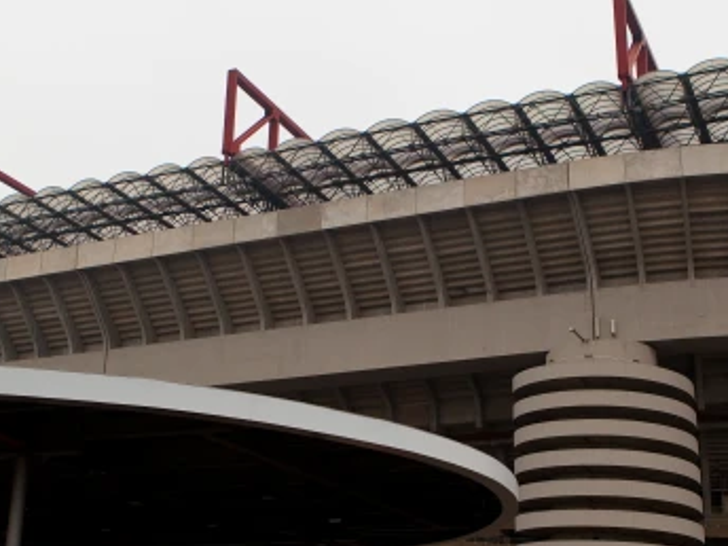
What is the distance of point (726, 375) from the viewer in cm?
5117

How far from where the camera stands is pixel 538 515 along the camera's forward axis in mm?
44918

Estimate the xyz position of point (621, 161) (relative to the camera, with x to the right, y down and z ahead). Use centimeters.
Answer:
(994, -429, 4434)

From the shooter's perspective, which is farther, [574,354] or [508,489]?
[574,354]

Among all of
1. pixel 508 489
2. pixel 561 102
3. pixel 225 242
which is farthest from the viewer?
pixel 225 242

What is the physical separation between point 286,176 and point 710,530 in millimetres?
24755

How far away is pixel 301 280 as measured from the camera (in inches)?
2044

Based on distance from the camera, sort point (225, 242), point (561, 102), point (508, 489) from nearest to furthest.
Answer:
point (508, 489), point (561, 102), point (225, 242)

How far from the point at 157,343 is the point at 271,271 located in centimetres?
814

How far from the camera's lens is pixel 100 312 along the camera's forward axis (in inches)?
2245

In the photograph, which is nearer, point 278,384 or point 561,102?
point 561,102

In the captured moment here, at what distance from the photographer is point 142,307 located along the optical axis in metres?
56.2

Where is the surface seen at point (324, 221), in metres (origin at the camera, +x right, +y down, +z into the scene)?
(-1.68, -2.23, 49.37)

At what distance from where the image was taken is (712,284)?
4597 cm

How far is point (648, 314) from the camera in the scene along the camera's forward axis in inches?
1827

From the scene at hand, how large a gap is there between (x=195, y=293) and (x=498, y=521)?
99.8 ft

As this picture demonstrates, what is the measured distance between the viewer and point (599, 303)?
47.3 m

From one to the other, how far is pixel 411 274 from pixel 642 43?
14612 millimetres

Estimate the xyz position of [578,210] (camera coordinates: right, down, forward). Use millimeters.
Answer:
(8541, -2479, 45589)

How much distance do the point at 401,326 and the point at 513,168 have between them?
338 inches

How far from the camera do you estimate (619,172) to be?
145 feet

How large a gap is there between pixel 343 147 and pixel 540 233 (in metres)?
8.90
